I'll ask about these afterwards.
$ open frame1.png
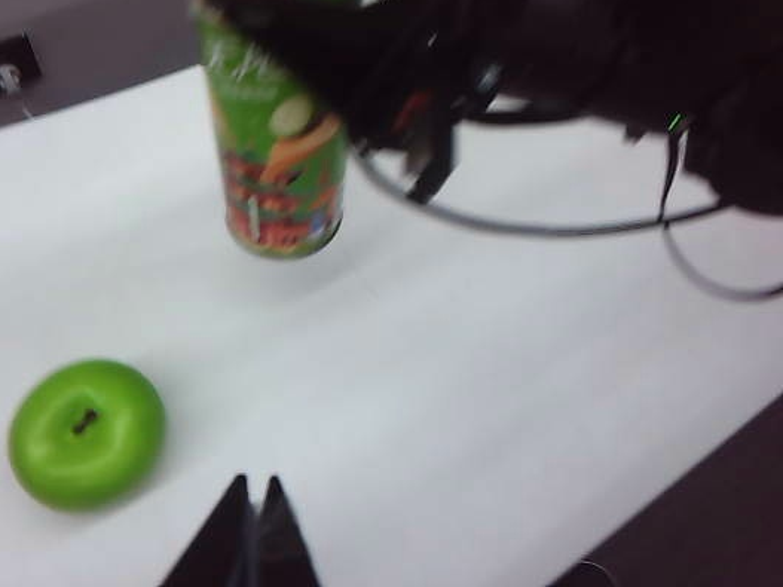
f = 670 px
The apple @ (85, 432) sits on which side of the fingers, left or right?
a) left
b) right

a

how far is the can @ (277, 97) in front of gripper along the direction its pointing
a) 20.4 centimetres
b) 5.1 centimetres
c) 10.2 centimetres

a

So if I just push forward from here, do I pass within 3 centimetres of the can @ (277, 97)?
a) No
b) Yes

b

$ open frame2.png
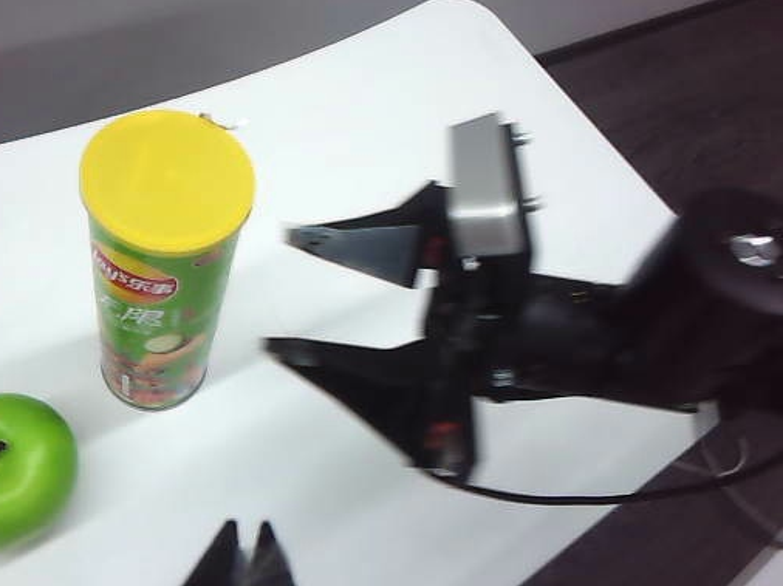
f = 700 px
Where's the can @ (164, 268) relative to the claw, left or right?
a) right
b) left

b

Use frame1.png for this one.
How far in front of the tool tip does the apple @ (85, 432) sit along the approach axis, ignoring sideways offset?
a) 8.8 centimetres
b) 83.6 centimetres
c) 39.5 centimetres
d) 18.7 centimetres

d

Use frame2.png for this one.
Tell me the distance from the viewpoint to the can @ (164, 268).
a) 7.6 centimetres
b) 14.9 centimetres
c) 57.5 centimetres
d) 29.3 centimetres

d

